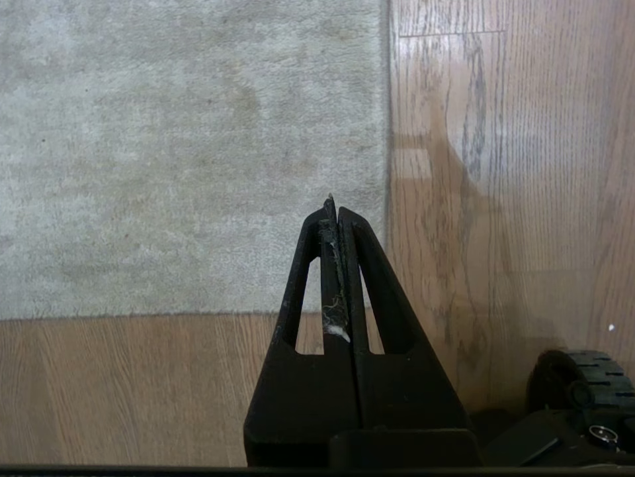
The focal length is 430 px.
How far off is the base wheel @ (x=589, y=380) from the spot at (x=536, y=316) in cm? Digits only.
12.1
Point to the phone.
phone not found
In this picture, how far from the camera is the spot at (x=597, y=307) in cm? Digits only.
58.8
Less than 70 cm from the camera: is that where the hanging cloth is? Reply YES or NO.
hanging cloth not found
